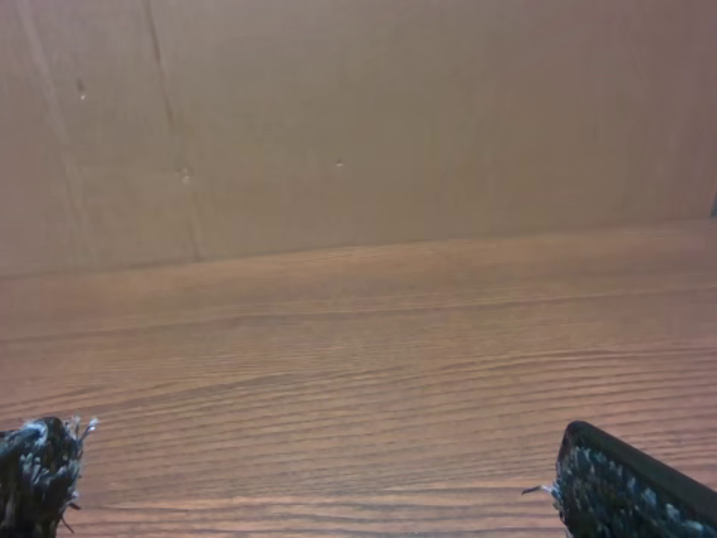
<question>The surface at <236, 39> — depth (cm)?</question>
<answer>Approximately 52.8 cm.</answer>
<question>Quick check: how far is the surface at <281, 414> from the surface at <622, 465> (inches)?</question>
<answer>Somewhere around 12.3 in.</answer>
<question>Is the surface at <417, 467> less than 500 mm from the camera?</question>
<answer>Yes.</answer>
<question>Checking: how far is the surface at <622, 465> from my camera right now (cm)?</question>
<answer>Roughly 8.0 cm.</answer>
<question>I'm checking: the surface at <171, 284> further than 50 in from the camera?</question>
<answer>No.</answer>
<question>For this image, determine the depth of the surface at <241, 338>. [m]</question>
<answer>Approximately 0.461 m.</answer>
